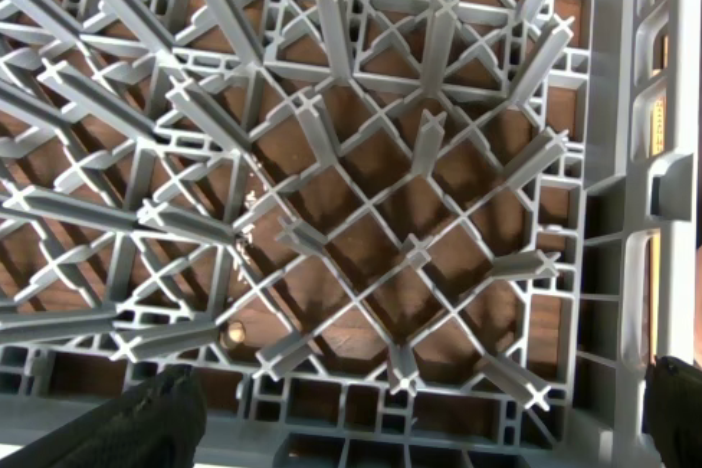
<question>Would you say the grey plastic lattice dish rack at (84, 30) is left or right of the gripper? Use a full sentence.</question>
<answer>From the hand's current position, the grey plastic lattice dish rack is to the left.</answer>
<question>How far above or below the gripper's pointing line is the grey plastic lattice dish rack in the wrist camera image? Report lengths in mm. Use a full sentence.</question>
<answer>Viewed through the wrist-mounted camera, the grey plastic lattice dish rack is displaced vertically from the gripper's boresight by 53 mm up.</answer>
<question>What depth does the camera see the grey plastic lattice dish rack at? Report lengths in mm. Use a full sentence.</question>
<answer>The camera depth at the grey plastic lattice dish rack is 268 mm.</answer>
